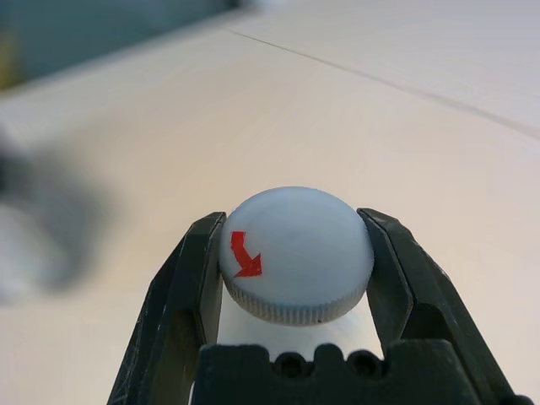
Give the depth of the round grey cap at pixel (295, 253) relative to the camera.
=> It's about 10 cm away.
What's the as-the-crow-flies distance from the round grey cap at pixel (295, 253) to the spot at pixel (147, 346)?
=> Straight line: 5 cm.
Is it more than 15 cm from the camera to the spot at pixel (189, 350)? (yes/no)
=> No.
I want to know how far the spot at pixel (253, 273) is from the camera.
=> It's 10 cm away.
